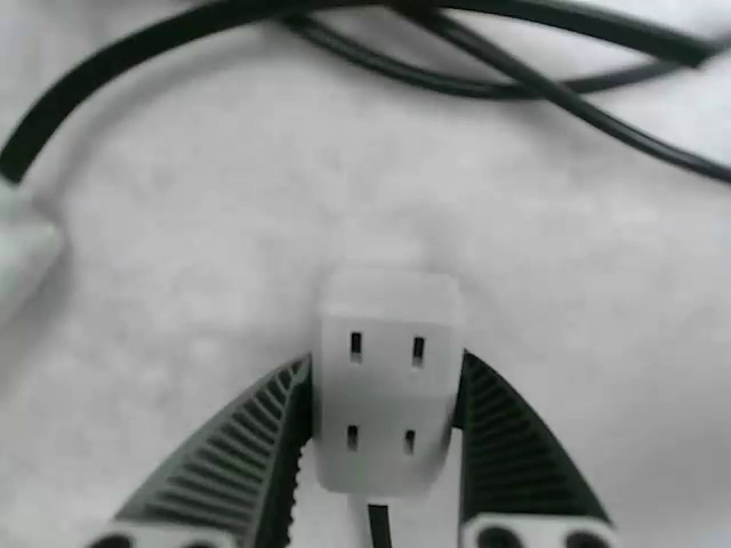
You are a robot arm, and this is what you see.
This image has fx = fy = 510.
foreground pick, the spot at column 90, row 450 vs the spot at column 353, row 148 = the spot at column 353, row 148
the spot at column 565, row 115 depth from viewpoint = 102mm
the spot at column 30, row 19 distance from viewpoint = 96mm
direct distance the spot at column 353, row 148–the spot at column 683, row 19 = 65mm
